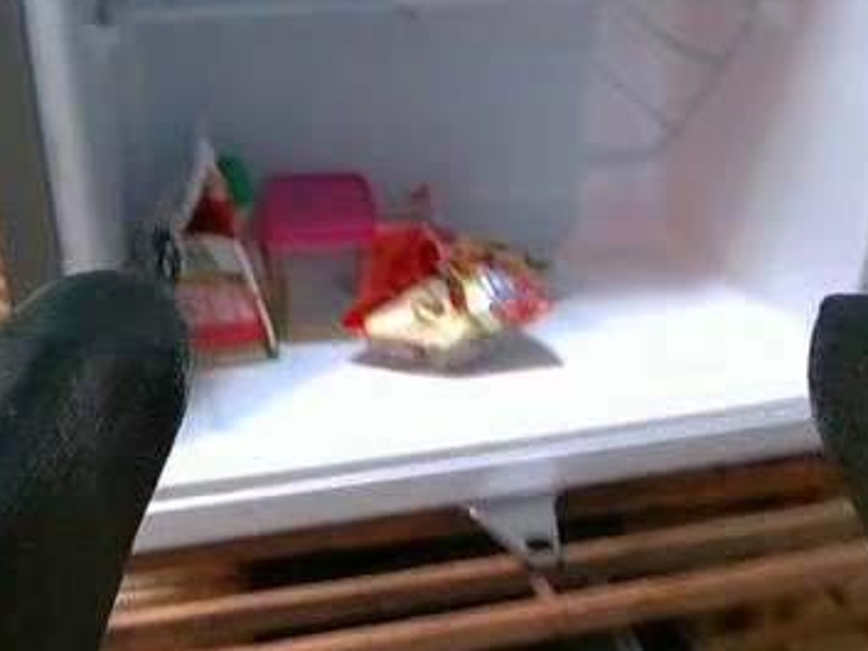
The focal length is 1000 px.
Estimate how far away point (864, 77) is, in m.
0.468
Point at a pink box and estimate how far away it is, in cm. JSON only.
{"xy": [313, 214], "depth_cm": 52.2}
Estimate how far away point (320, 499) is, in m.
0.451
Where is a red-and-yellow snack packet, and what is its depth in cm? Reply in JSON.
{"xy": [451, 300], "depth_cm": 51.0}
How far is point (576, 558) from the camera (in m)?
0.457
